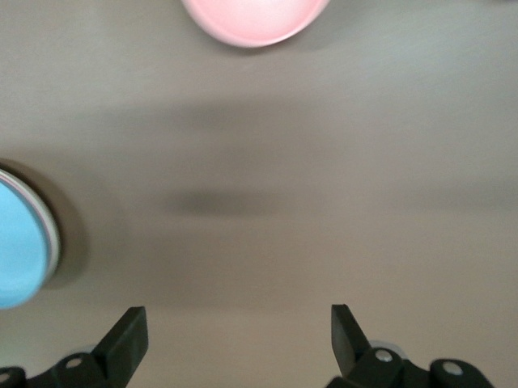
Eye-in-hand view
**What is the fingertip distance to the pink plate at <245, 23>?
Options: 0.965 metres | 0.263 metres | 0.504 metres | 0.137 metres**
0.263 metres

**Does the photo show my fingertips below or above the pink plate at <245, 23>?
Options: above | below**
below

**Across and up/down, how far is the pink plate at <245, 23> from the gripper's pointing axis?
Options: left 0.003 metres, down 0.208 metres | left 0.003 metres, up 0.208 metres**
left 0.003 metres, up 0.208 metres

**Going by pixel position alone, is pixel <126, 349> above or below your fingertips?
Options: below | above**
below

